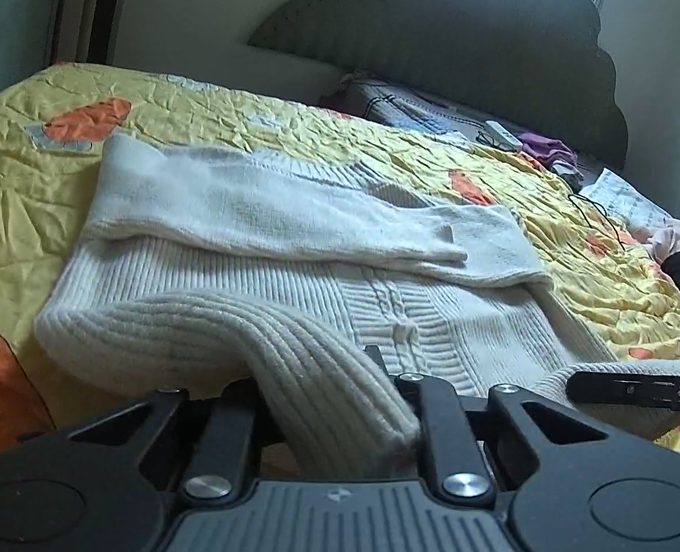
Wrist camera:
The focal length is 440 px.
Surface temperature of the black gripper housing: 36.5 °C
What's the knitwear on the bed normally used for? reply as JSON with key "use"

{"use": "worn on the upper body to keep warm"}

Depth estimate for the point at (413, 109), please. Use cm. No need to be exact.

122

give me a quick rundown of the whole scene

A cream knit sweater is laid out on a bed with a yellow and orange patterned cover, with one sleeve folded across its chest. The black gripper in the foreground is holding a ribbed part of the knit. A dark headboard and some loose fabric and other clutter are at the back.

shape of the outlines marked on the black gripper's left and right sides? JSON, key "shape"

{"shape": "round"}

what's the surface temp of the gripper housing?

The gripper housing's surface temperature is 36.5 °C.

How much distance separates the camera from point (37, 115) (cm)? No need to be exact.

44

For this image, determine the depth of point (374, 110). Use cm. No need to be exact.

127

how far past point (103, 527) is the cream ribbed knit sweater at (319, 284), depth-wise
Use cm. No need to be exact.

31

